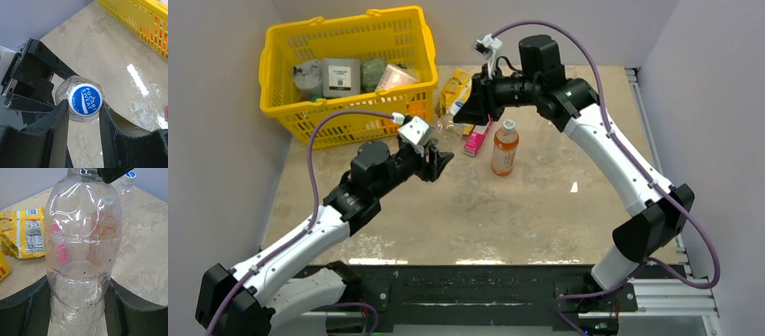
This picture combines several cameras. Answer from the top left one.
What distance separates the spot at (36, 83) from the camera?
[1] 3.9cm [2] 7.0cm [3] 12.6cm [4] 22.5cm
4

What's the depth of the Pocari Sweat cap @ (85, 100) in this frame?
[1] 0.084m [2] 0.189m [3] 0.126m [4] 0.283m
3

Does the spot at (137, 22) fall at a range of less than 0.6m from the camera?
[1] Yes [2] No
1

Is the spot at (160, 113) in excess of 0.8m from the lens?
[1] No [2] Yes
1

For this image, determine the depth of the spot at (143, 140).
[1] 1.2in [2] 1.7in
2

